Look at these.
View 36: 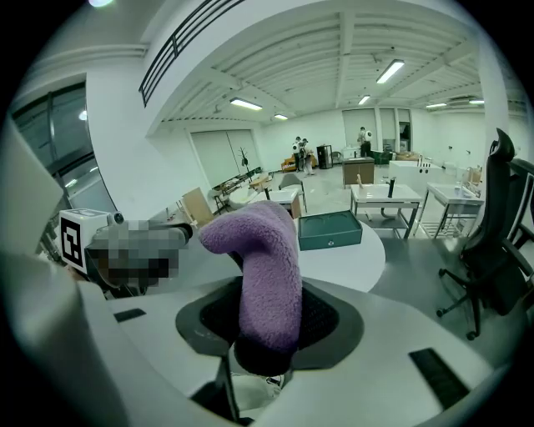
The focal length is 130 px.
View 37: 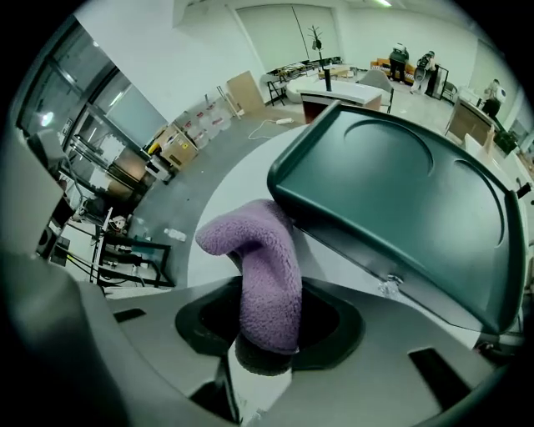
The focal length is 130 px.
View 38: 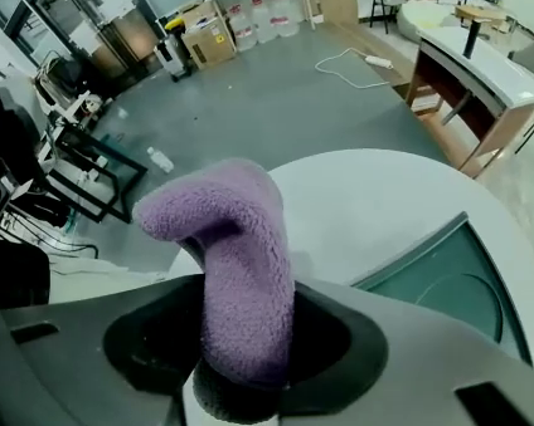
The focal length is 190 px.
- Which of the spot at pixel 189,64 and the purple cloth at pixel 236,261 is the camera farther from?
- The spot at pixel 189,64 is deeper.
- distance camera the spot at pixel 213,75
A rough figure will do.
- Depth: 1.7 meters.
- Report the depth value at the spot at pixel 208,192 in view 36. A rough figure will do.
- Roughly 3.6 meters from the viewpoint.
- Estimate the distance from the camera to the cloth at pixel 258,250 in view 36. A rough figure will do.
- Depth: 0.1 meters.
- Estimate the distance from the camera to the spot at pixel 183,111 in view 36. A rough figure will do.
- 2.2 meters or so.
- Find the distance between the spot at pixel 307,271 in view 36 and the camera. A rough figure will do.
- Estimated at 0.4 meters.
